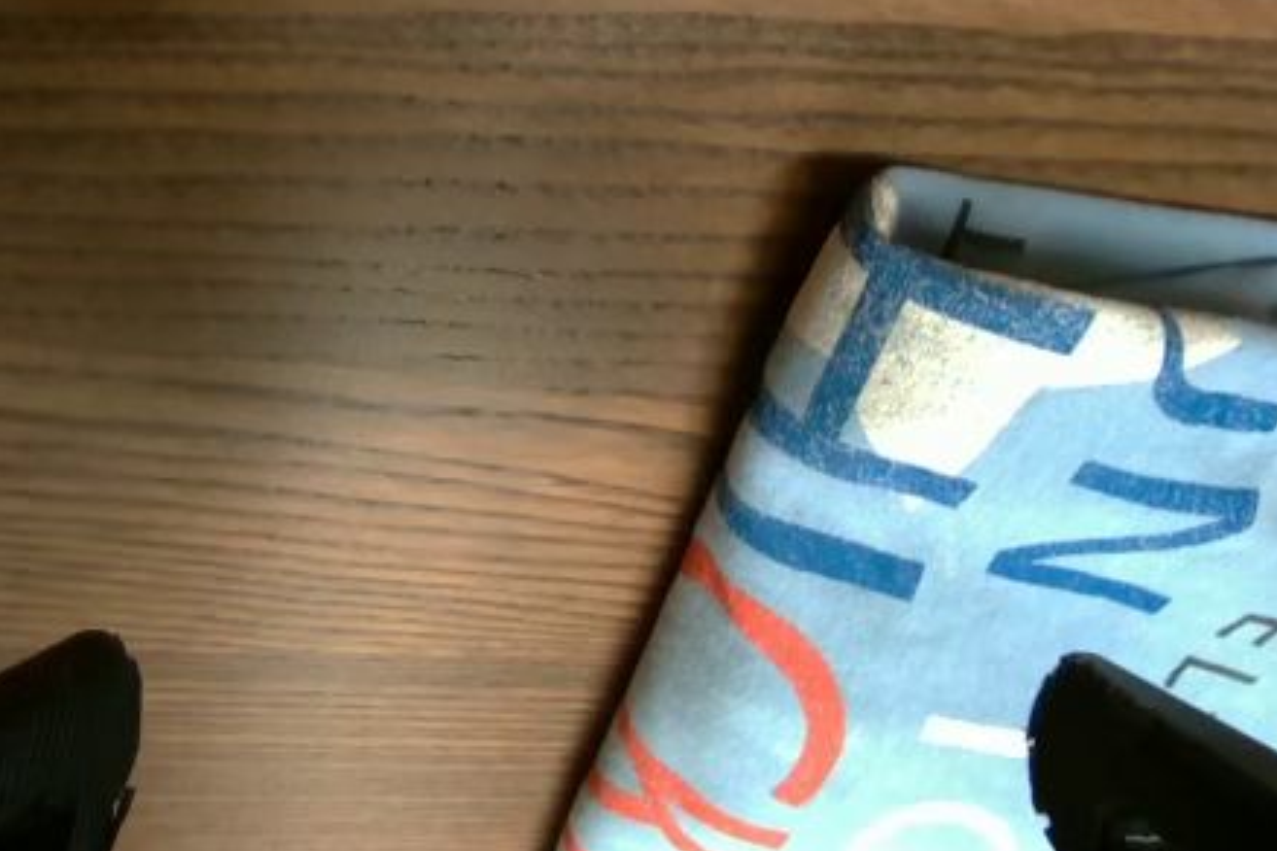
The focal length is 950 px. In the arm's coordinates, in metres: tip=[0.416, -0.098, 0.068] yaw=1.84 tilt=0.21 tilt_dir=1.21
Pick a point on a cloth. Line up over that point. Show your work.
Cloth: pixel (1129, 438)
Spot straight below the gripper: (511, 311)
Gap right in the picture ≈ 0.087 m
Gap up in the picture ≈ -0.006 m
Picture right, in the arm's axes = (cos(yaw), sin(yaw)) = (cos(1.84), sin(1.84)) = (-0.266, 0.964)
Picture up, in the arm's axes = (-sin(yaw), cos(yaw)) = (-0.964, -0.266)
Move = gap right * picture right + gap up * picture up = 0.087 * (-0.266, 0.964) + (-0.006) * (-0.964, -0.266) = (-0.017, 0.085) m
Target = tip + move = (0.416, -0.098) + (-0.017, 0.085) = (0.399, -0.013) m
Distance to move = sqrt((-0.017)^2 + 0.085^2) = 0.087 m
Lined up already (within 0.02 m)? 0.087 >= 0.02, so no
